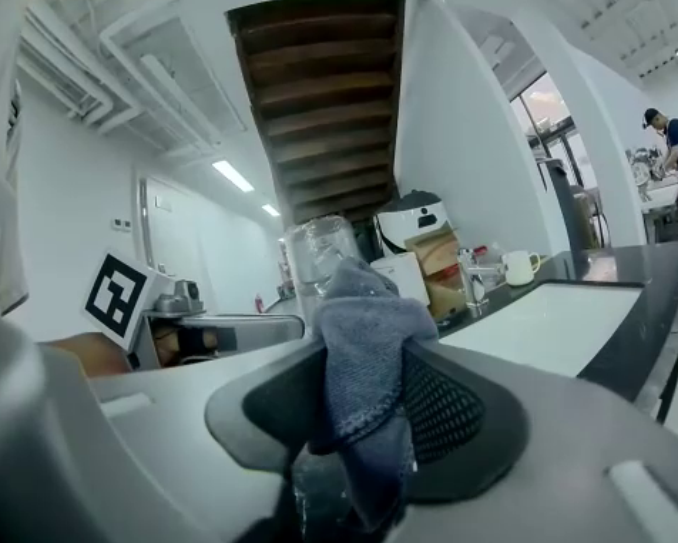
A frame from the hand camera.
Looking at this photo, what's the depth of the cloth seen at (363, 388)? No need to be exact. 10 centimeters.
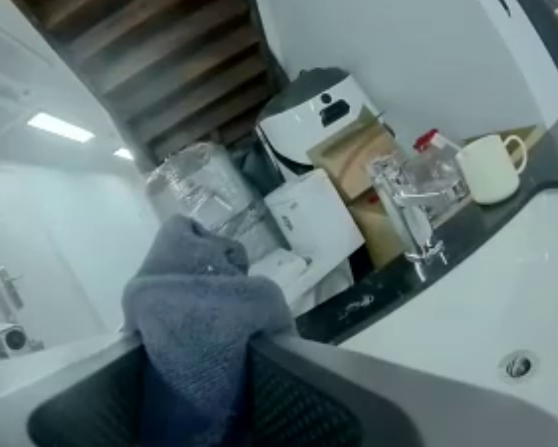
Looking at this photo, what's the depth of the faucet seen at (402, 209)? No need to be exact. 46 centimeters.
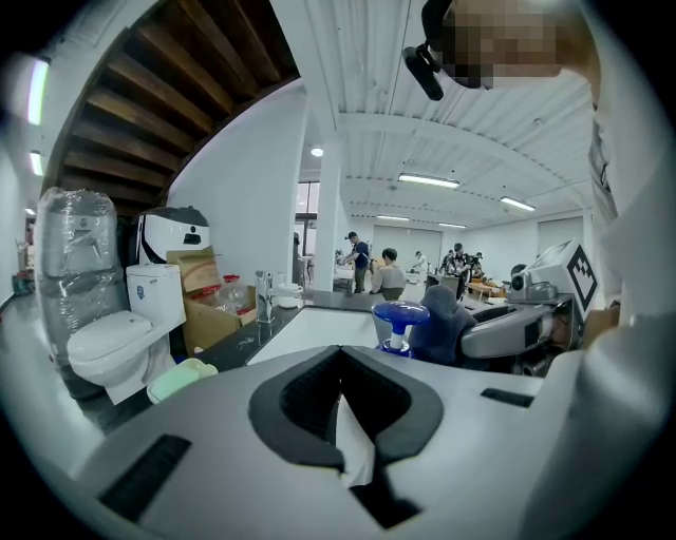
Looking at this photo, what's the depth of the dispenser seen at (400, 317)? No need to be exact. 10 centimeters.
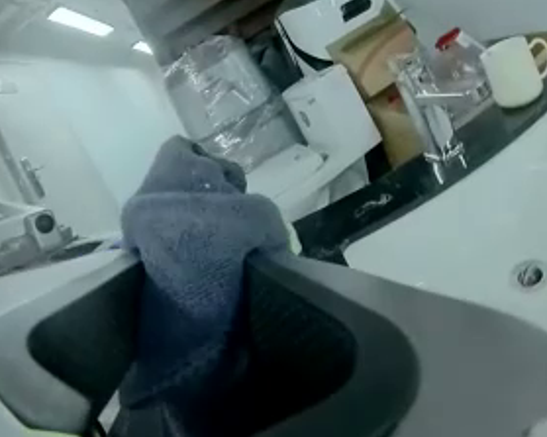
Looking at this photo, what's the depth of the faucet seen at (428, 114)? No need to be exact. 42 centimeters.
